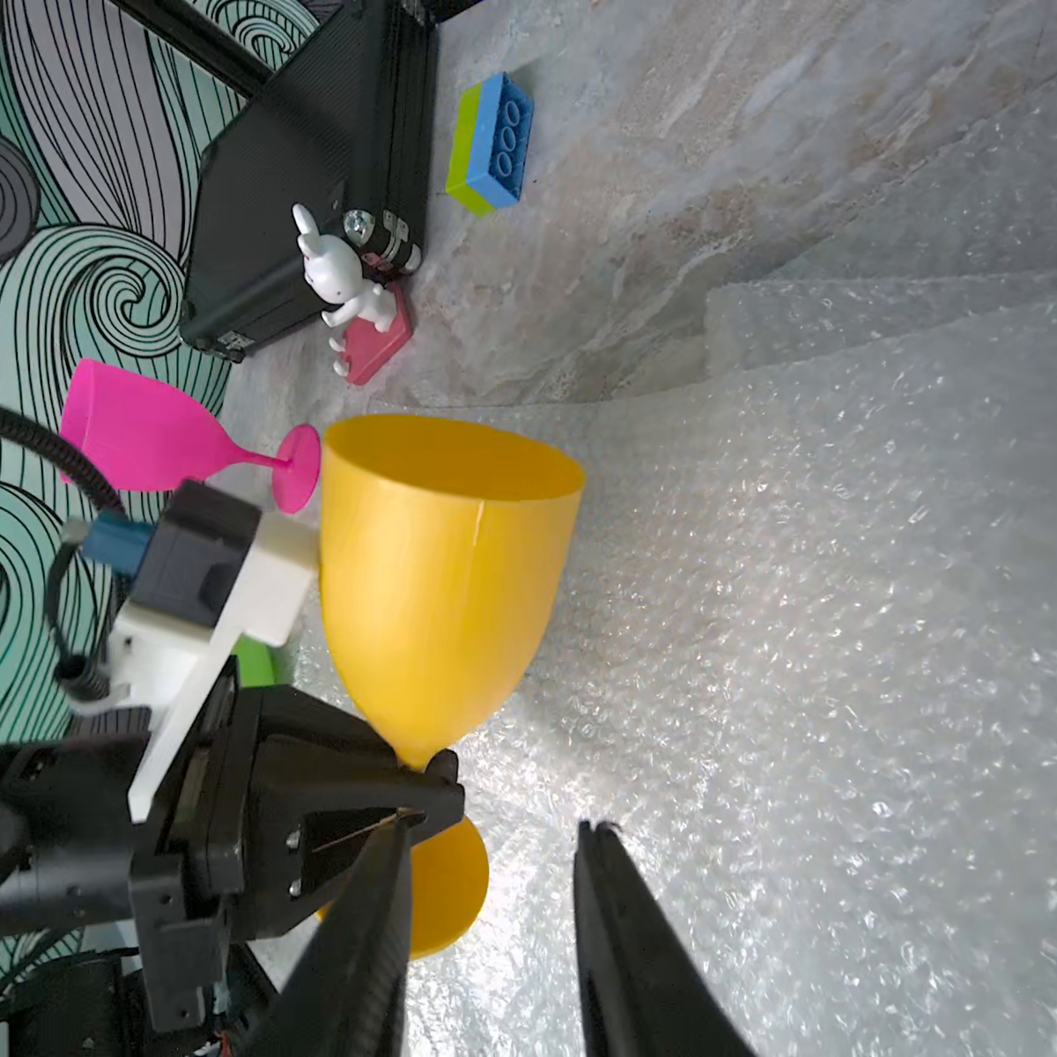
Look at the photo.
### If a hook dragged the rabbit figurine @ (336, 280) horizontally until it lined up with the picture's centre, would it move left or right?
Right

### Is it wrong to say that the rabbit figurine @ (336, 280) sits left of the green-and-blue block @ (495, 112) from the camera's point of view?
No

